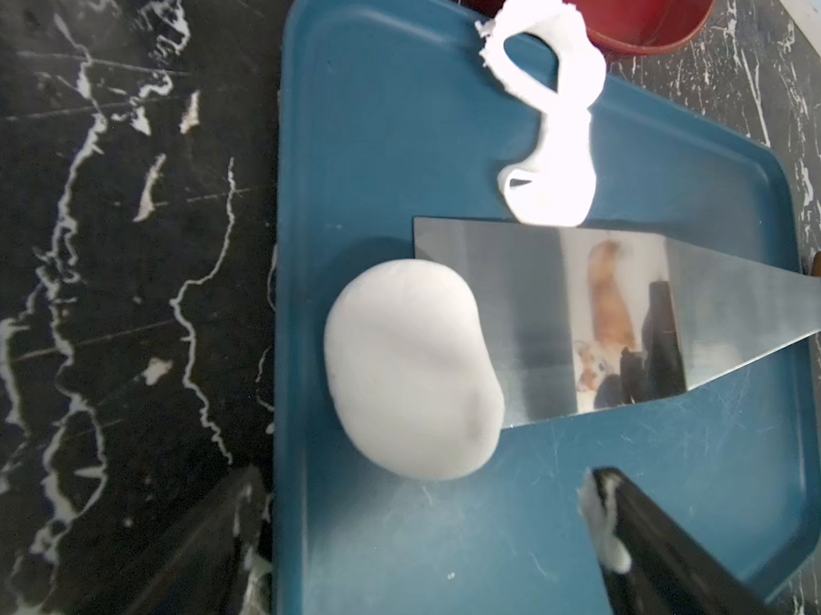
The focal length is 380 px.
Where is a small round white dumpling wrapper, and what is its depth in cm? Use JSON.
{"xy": [415, 390], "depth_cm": 12.0}
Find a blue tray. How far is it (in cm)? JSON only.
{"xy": [404, 129], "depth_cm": 14.2}
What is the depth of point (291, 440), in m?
0.110
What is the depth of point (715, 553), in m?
0.215
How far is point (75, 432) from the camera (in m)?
0.093
